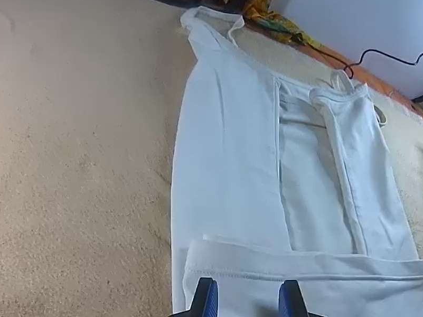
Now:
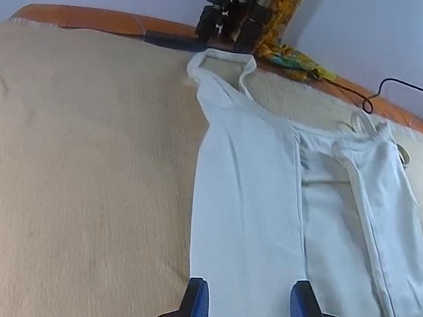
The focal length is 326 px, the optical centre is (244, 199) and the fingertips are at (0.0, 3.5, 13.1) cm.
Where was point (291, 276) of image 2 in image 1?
[266, 191]
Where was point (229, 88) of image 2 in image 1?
[218, 35]
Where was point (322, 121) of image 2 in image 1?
[302, 76]
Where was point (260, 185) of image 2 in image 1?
[241, 115]
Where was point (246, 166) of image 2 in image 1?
[230, 98]
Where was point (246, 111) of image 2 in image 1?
[233, 55]
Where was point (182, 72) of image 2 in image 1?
[176, 23]
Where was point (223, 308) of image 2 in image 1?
[201, 207]
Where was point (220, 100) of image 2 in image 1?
[209, 44]
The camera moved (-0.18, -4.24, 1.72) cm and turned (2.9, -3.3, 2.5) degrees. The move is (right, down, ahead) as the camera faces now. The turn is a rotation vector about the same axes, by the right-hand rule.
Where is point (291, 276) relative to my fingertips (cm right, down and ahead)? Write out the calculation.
Same point in image 1: (266, 191)
Lens distortion: small
Corrected for the turn = (266, 191) rotated by (-2.9, 3.3, -2.5) degrees = (285, 206)
Disparity in y = 206 - 276 = -70 px
Pixels from centre = 206 - 199 = 7 px
Depth = (focal length · move down - pixels from centre · move ahead) / disparity = (326 · (-4.24) - 7 · 1.72) / (-70) = (-1382.24 - 12.04) / (-70) = -1394.28 / (-70) = 19.9 cm
Right of the camera ≈ 3.0 cm
Down from the camera ≈ 4.8 cm
From the fingertips = (right, down, depth) - fingertips = (3.0, 4.8, 19.9) - (0.0, 3.5, 13.1) = (3.0, 1.3, 6.8) cm
Between the fingers? no
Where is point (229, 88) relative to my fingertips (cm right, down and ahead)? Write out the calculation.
Same point in image 1: (218, 35)
Lens distortion: too large to triangulate
Estimated depth ≈ 26.9 cm
Right of the camera ≈ -1.3 cm
Down from the camera ≈ -9.6 cm
From the fingertips = (right, down, depth) - fingertips = (-1.3, -9.6, 26.9) - (0.0, 3.5, 13.1) = (-1.3, -13.1, 13.8) cm
Between the fingers? no
